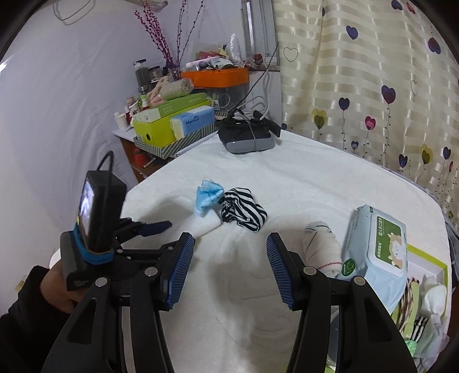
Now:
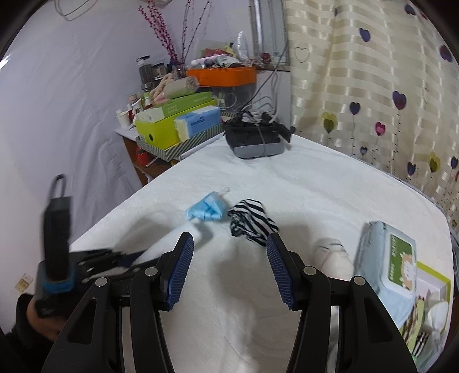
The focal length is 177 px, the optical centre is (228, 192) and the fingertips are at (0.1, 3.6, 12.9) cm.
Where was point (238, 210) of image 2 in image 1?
[228, 197]
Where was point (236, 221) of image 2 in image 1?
[226, 207]
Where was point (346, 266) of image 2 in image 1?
[333, 246]
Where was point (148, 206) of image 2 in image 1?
[147, 199]
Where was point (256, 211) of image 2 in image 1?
[245, 198]
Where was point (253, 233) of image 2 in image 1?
[242, 218]
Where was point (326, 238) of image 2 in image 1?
[314, 222]
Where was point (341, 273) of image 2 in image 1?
[327, 252]
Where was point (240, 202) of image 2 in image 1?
[230, 190]
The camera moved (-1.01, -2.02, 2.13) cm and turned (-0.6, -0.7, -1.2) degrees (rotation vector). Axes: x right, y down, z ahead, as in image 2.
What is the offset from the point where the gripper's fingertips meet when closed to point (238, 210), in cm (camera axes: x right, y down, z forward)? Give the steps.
Match in image 1: (228, 197)
Lens distortion: small
With the camera's turn undone = (228, 197) rotated by (0.6, 0.7, 1.2) degrees = (230, 195)
Disparity in y = 195 - 210 = -15 px
Pixels from centre = 195 - 192 = 3 px
Depth = (focal length · move down - pixels from centre · move ahead) / disparity = (177 · (-2.02) - 3 · 2.13) / (-15) = (-357.54 - 6.39) / (-15) = -363.93 / (-15) = 24.3 cm
Right of the camera = (x - centre x) · depth / focal length = (238 - 228) · 24.3 / 177 = 1.4 cm
Down from the camera = (y - centre y) · depth / focal length = (210 - 192) · 24.3 / 177 = 2.5 cm
From the fingertips = (right, down, depth) - fingertips = (1.4, 2.5, 24.3) - (0.1, 3.6, 12.9) = (1.3, -1.1, 11.4) cm
Between the fingers? no
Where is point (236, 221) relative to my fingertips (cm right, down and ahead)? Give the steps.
Match in image 1: (226, 207)
Lens distortion: small
With the camera's turn undone = (226, 207) rotated by (0.6, 0.7, 1.2) degrees = (228, 205)
Disparity in y = 205 - 221 = -16 px
Pixels from centre = 205 - 192 = 13 px
Depth = (focal length · move down - pixels from centre · move ahead) / disparity = (177 · (-2.02) - 13 · 2.13) / (-16) = (-357.54 - 27.69) / (-16) = -385.23 / (-16) = 24.1 cm
Right of the camera = (x - centre x) · depth / focal length = (236 - 228) · 24.1 / 177 = 1.1 cm
Down from the camera = (y - centre y) · depth / focal length = (221 - 192) · 24.1 / 177 = 3.9 cm
From the fingertips = (right, down, depth) - fingertips = (1.1, 3.9, 24.1) - (0.1, 3.6, 12.9) = (1.0, 0.3, 11.2) cm
Between the fingers? no
